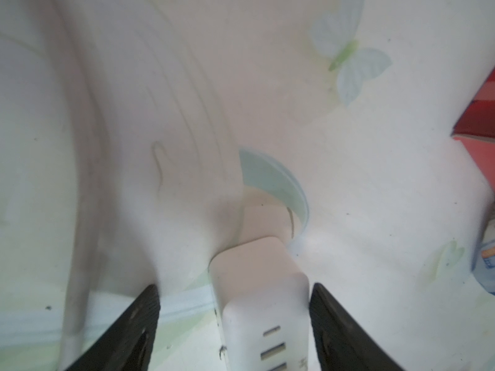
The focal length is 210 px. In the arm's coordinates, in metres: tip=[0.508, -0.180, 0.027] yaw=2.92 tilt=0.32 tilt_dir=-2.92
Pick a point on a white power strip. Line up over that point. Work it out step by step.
White power strip: at (260, 283)
Going straight down, the gripper lands at: (236, 297)
Offset right in the image ≈ 0.007 m
Offset up in the image ≈ 0.014 m
Image right, in the arm's axes = (cos(yaw), sin(yaw)) = (cos(2.92), sin(2.92)) = (-0.976, 0.220)
Image up, in the arm's axes = (-sin(yaw), cos(yaw)) = (-0.220, -0.976)
Move = offset right × image right + offset up × image up = 0.007 × (-0.976, 0.220) + 0.014 × (-0.220, -0.976) = (-0.010, -0.012) m
Goal = tip + move = (0.508, -0.180) + (-0.010, -0.012) = (0.498, -0.192) m
Length of the move = √((-0.010)² + (-0.012)²) = 0.016 m
Lined up before moving (within 0.02 m)? 0.016 < 0.02, so yes
